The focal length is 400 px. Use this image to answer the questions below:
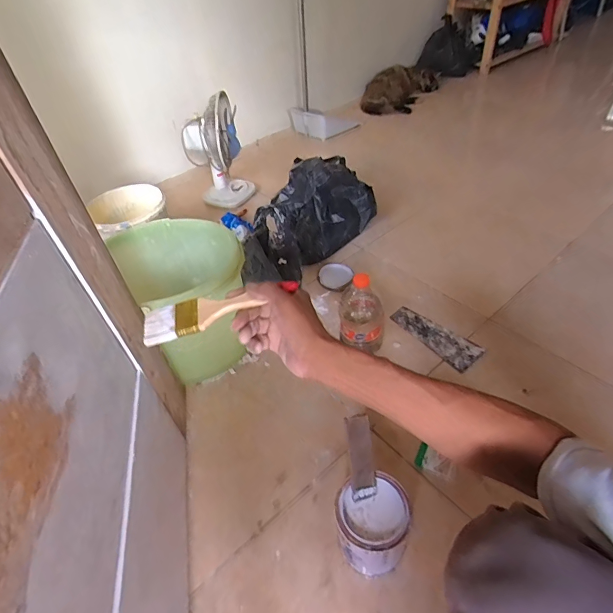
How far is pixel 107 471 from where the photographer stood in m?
0.439

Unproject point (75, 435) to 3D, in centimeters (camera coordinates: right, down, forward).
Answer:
(-22.5, 12.5, 39.4)

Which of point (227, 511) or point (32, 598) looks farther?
point (227, 511)

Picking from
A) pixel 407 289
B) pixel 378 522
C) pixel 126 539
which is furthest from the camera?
pixel 407 289

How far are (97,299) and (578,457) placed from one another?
0.533 meters

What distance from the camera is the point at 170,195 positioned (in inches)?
59.40

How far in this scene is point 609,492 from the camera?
28.1 centimetres

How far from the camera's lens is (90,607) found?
35.7 cm

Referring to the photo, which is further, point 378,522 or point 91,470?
point 378,522

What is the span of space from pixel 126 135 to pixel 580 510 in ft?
5.970

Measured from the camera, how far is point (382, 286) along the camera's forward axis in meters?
1.023

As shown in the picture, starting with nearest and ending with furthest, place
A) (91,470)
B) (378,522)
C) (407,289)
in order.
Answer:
(91,470) < (378,522) < (407,289)

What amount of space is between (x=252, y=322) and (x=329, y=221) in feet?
2.557

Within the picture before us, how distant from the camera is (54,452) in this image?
1.164 feet

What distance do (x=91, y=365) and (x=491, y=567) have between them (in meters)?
0.426

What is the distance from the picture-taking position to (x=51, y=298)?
405mm

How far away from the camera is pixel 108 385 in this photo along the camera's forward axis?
0.491 m

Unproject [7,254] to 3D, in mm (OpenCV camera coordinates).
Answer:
(-260, -45, 353)

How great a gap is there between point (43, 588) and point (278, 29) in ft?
6.184

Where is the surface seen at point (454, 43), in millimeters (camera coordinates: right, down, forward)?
(830, -1475, 2269)

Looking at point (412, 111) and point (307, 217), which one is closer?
point (307, 217)

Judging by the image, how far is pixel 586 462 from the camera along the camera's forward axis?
316 millimetres

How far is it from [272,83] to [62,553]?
187.0cm
